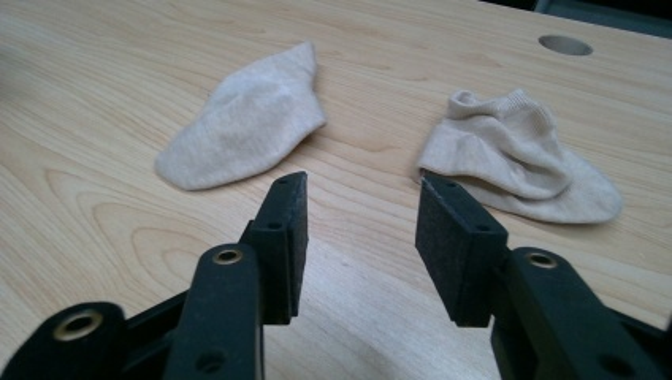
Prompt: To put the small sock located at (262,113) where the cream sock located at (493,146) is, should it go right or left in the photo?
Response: Right

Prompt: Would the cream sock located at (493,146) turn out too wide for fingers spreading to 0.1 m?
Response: No

